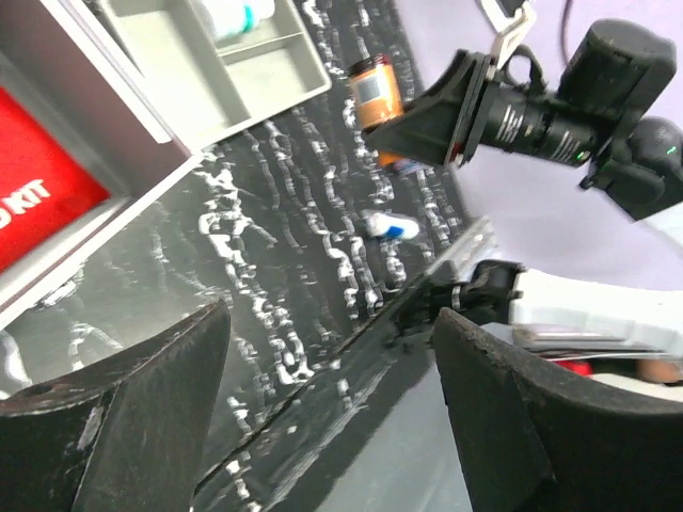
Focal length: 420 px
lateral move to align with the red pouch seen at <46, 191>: Left 201 mm.
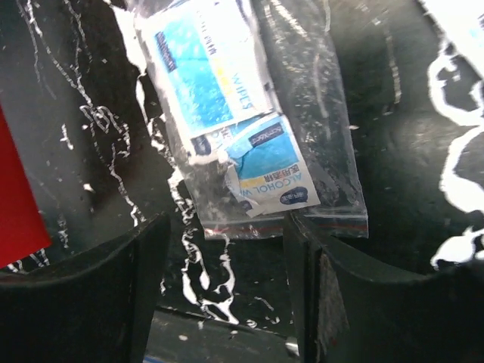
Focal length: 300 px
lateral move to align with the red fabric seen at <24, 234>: Left 125 mm.
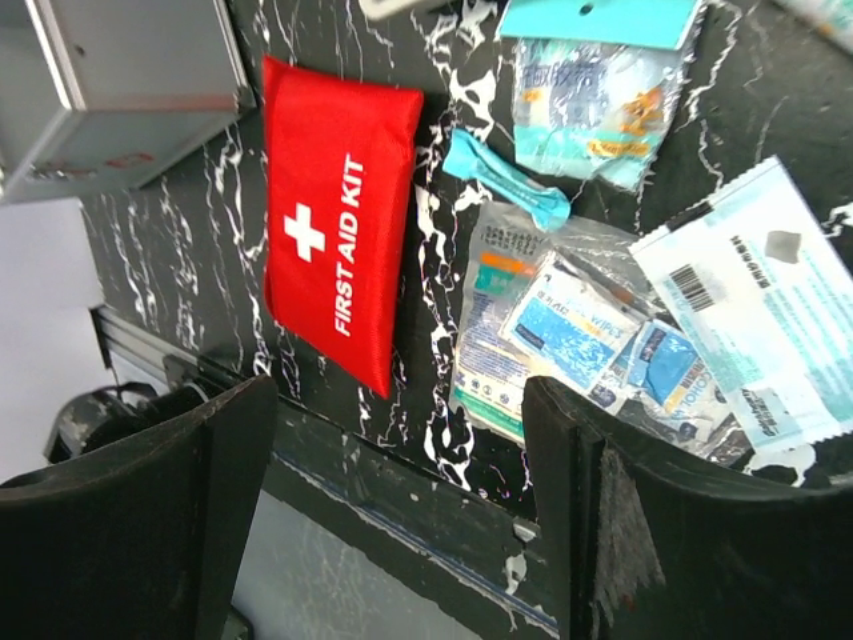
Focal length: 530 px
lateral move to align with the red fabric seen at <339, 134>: Left 37 mm.
